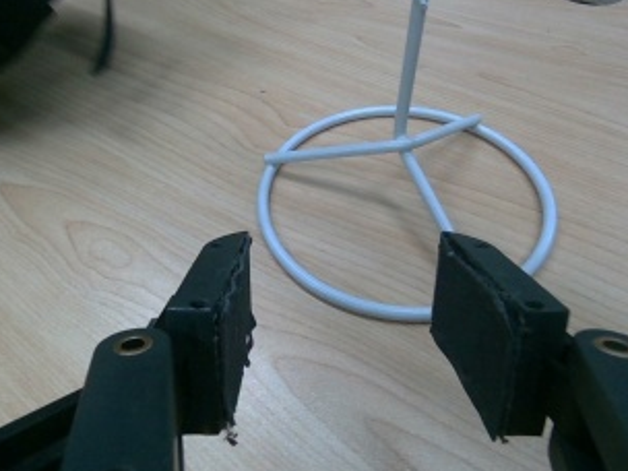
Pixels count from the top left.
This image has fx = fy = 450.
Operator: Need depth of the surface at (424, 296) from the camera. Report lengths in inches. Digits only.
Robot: 7.0
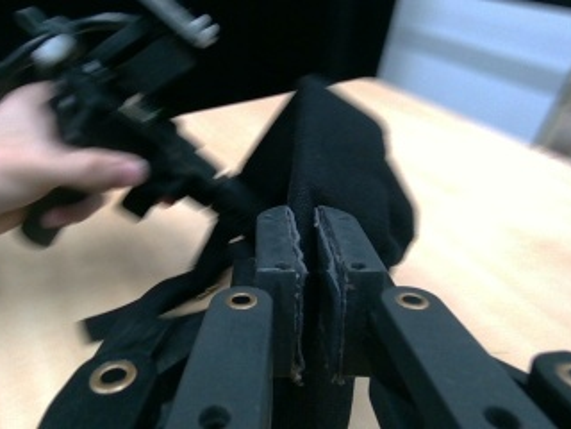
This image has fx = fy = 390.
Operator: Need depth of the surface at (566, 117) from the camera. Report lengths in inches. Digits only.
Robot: 49.4
